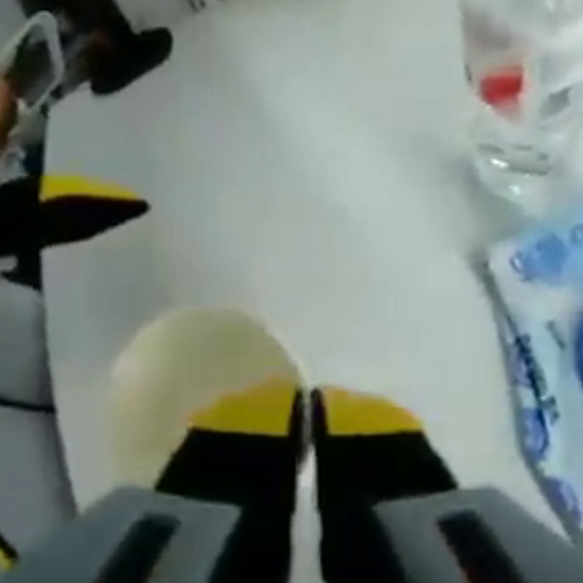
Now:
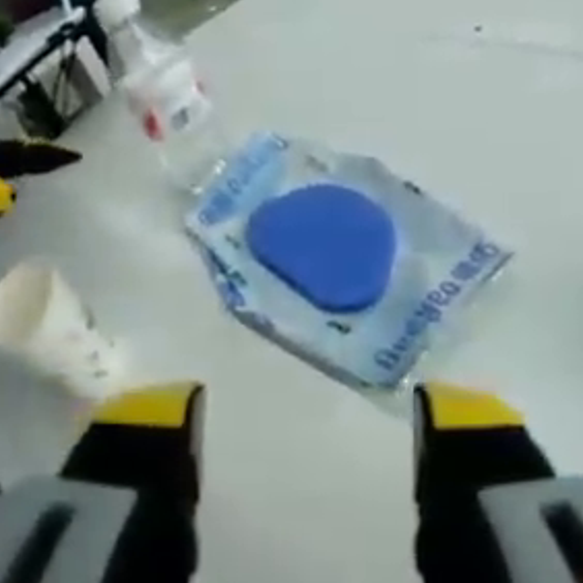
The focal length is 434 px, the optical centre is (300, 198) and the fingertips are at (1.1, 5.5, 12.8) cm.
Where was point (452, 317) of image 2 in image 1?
out of view
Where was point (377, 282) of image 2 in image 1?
out of view
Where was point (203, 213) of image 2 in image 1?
[519, 257]
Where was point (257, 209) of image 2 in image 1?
out of view
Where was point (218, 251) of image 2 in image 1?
[533, 344]
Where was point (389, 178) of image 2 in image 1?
out of view
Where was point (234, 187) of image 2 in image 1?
[577, 236]
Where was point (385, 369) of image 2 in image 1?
out of view
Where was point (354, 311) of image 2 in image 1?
out of view
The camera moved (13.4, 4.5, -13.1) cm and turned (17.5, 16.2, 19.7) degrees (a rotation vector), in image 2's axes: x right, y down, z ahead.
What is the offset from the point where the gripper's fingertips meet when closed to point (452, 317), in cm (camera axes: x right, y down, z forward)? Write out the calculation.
In image 1: out of view, so can't triangulate
Depth by eye ≈ 19.0 cm
Right of the camera ≈ 7.1 cm
Down from the camera ≈ 5.6 cm
From the fingertips = (right, down, depth) - fingertips = (7.1, 5.6, 19.0) - (1.1, 5.5, 12.8) = (6.0, 0.1, 6.2) cm
Between the fingers? no
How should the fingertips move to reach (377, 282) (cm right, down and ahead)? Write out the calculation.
In image 1: out of view, so can't triangulate
Depth by eye ≈ 23.3 cm
Right of the camera = (x - centre x) × depth / focal length = (377 - 300) × 23.3 / 434 = 4.1 cm
Down from the camera = (y - centre y) × depth / focal length = (282 - 198) × 23.3 / 434 = 4.5 cm
From the fingertips = (right, down, depth) - fingertips = (4.1, 4.5, 23.3) - (1.1, 5.5, 12.8) = (3.0, -1.0, 10.5) cm
Between the fingers? no
